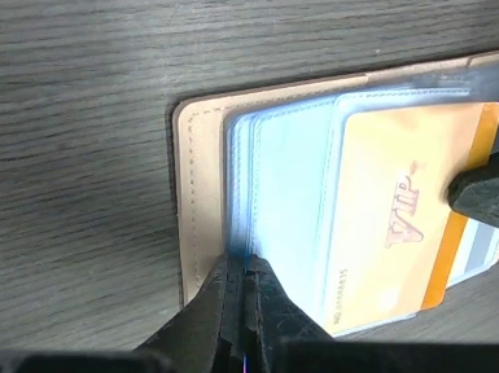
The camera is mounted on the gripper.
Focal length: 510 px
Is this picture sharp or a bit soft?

The picture is a bit soft, with fine details such as the small printed number looking blurry.

Tell me whether the flat tan leather-like card holder located at <193, 188> is left or right of the end effector.

left

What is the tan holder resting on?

It is resting on a dark grey surface with a wood-grain look.

Quick check: fingertips to the yellow-orange plastic credit card located at <394, 214>, along the approach axis, how far, in cm? Number only.

2

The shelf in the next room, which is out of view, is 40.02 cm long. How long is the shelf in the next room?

40.02 cm

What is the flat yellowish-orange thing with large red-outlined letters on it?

Card

Is the arm lined up on the yellow-orange plastic credit card located at <394, 214>, give or take 4 cm?

no

